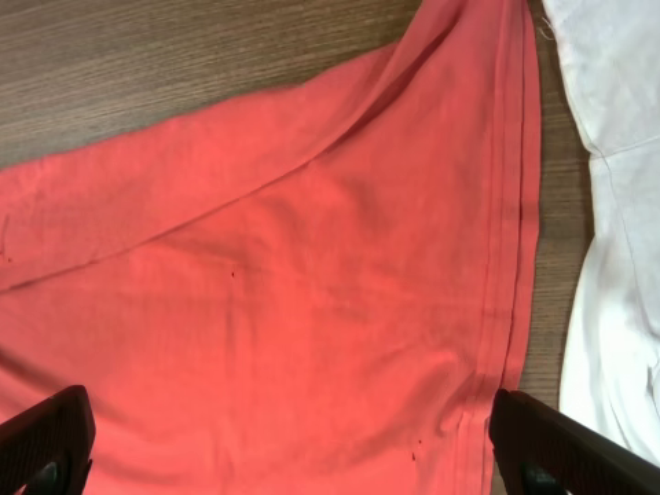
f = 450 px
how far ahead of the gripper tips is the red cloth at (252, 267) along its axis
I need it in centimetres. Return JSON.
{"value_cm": 17.6}
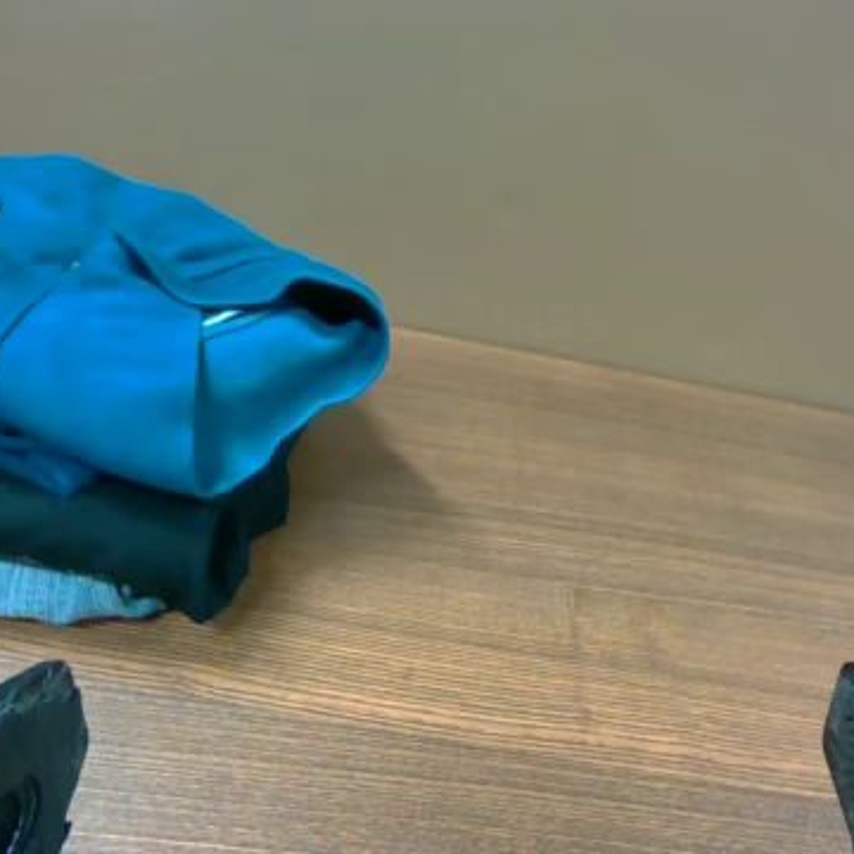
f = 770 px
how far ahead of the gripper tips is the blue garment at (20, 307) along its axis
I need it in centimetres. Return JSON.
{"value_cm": 23.1}
